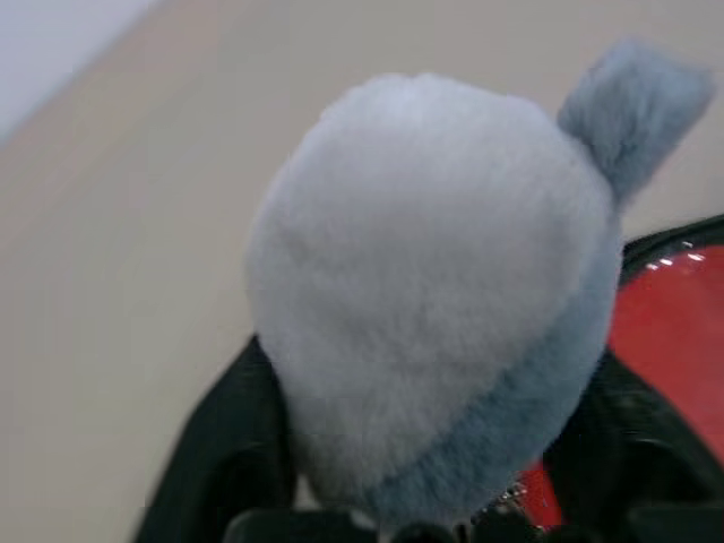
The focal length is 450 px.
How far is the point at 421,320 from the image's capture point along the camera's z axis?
6.2cm

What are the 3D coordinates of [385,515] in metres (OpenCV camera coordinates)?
(0.003, 0.034, 0.063)

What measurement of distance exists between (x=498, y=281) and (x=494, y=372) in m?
0.013

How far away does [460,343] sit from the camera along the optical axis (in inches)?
2.41

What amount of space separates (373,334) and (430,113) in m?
0.034

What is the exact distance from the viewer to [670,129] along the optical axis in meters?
0.063

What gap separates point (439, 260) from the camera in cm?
6.2

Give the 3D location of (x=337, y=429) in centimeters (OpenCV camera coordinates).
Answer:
(-0.3, 2.3, 6.6)

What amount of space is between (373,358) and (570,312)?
0.028m

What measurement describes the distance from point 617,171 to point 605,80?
0.043 ft

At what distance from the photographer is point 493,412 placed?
6.3 cm

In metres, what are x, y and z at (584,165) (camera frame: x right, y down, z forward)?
(0.033, -0.016, 0.065)

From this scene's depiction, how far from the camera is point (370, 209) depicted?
0.209ft

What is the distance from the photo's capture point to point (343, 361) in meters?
0.065

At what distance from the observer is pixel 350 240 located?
6.4cm

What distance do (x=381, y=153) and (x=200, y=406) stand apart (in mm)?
46

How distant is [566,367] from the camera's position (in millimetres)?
62

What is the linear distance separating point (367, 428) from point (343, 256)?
25mm
